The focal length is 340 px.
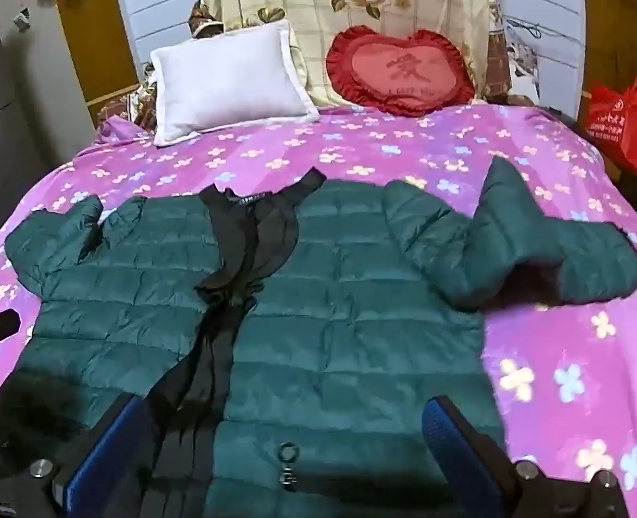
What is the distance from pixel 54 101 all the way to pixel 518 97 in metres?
2.007

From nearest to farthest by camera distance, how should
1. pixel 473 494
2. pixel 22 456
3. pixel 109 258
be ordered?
pixel 473 494
pixel 22 456
pixel 109 258

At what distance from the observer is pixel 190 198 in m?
0.441

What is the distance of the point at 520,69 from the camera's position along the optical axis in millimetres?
891

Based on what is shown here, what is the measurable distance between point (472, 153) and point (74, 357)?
27.86 inches

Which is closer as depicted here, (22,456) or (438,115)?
(22,456)

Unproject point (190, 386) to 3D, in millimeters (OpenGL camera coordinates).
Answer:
(-92, -91, -215)

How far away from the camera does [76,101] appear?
1.164m

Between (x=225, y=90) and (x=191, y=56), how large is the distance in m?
0.189

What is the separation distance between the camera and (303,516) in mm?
148

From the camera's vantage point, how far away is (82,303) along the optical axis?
0.284m

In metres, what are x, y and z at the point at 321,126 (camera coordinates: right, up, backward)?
(0.012, 0.304, -0.722)

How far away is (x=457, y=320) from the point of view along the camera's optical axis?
259 mm

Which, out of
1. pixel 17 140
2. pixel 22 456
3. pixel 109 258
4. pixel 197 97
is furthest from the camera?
pixel 17 140

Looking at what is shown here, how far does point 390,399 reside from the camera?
0.208 metres

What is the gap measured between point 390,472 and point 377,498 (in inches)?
0.74

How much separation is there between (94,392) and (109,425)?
0.632 ft

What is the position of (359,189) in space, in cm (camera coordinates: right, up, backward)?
(5.2, 8.8, -41.3)

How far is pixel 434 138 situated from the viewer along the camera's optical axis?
64.9 cm

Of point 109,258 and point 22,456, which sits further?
point 109,258

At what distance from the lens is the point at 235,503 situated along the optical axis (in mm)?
153

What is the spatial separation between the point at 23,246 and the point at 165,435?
51.1 cm

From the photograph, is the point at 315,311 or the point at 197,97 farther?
the point at 197,97
